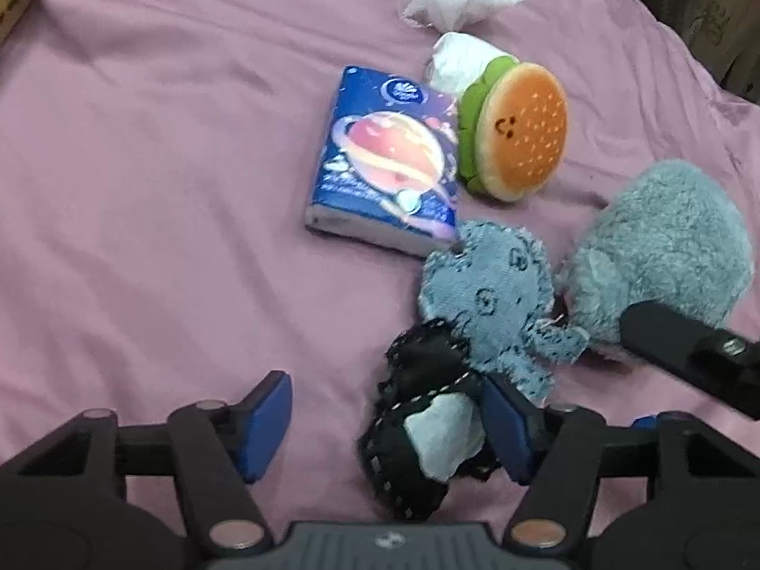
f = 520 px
Prompt: If the burger plush were picked up and set down at the tissue pack, which way would it have moved across the image: left or right?
Response: left

Prompt: Would the robot find the tissue pack too wide for its fingers, which open to 10 cm?
Response: no

